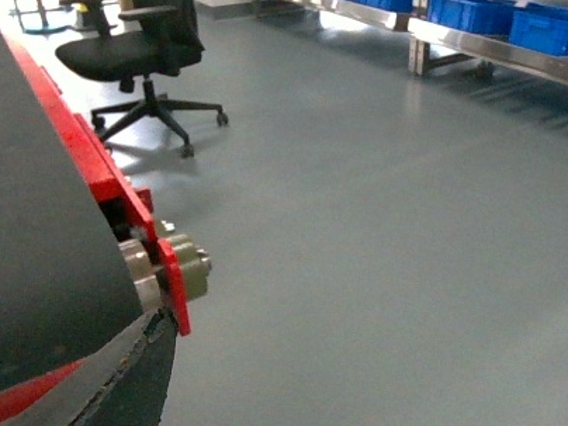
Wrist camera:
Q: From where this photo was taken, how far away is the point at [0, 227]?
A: 55.5 centimeters, roughly.
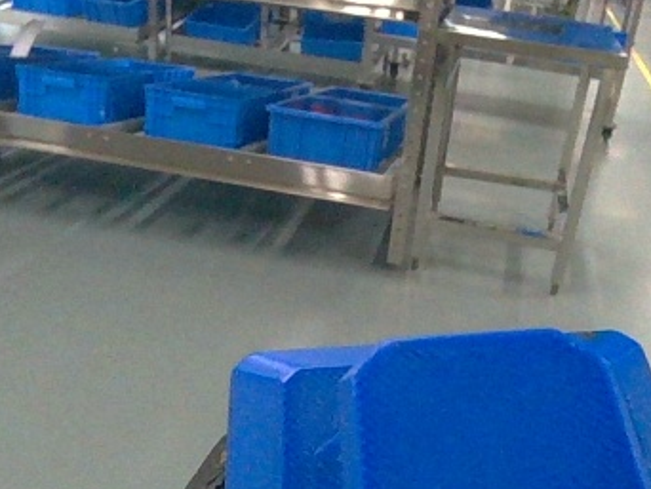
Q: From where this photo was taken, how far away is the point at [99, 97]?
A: 247.7 centimeters, roughly.
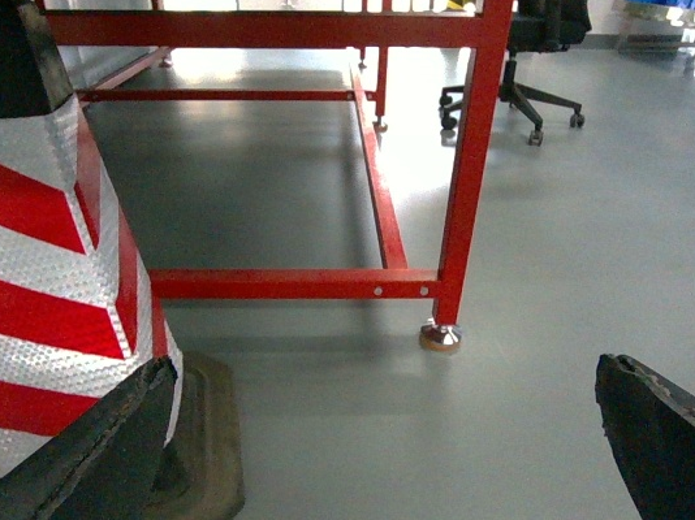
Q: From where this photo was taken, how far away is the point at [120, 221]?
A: 61.6 centimeters, roughly.
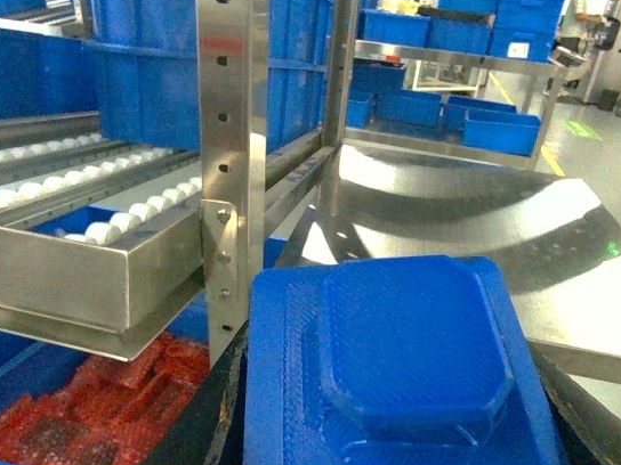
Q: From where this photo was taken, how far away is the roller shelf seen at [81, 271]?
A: 36.6 centimeters, roughly.
